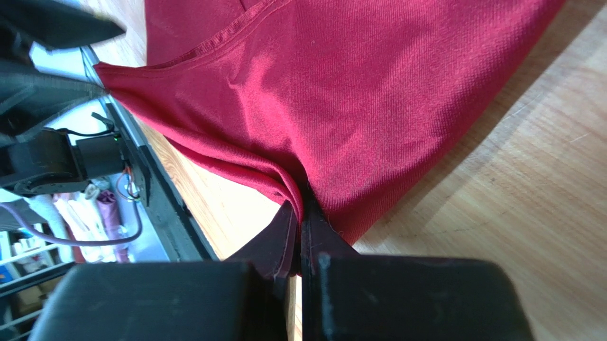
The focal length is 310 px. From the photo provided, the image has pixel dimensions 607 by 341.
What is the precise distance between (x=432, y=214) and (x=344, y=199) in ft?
0.106

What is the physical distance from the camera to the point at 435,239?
4.37 inches

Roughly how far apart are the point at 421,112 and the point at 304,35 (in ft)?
0.208

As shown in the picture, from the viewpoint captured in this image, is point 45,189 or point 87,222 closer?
point 45,189

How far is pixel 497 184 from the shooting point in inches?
3.55

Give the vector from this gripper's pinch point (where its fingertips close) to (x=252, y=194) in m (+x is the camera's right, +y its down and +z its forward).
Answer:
(-0.032, 0.000, 0.063)

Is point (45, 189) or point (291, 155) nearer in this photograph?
point (291, 155)

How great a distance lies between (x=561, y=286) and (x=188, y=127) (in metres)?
0.193

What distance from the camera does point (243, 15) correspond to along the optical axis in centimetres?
15.9

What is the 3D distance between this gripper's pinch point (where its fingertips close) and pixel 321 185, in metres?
0.027

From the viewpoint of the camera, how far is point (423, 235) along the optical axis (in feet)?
0.375

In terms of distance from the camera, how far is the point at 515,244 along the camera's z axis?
0.297 ft

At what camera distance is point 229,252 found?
273 mm

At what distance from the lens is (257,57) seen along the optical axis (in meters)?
0.155

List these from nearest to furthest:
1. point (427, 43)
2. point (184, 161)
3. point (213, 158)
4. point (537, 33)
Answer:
point (537, 33) < point (427, 43) < point (213, 158) < point (184, 161)

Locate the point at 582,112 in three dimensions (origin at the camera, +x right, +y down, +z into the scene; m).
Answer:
(0.067, -0.014, 0.072)

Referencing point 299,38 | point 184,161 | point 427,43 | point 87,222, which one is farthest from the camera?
point 87,222

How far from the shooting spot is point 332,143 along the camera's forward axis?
4.95 inches

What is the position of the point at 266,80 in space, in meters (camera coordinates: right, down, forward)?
(-0.016, -0.044, 0.150)

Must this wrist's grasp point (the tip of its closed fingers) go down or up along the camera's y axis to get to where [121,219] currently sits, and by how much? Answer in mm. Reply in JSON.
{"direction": "down", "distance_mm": 117}

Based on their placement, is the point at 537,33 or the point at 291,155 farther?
the point at 291,155

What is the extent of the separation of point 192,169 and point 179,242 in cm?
15.0

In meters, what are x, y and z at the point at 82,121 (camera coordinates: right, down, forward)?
(-0.370, -0.083, 0.515)

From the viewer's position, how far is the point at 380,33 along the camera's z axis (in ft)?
0.348

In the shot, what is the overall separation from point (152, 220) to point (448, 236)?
46.5cm

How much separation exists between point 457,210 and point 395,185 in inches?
0.86

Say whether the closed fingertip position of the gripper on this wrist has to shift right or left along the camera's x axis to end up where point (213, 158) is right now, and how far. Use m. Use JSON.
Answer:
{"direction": "left", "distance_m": 0.052}
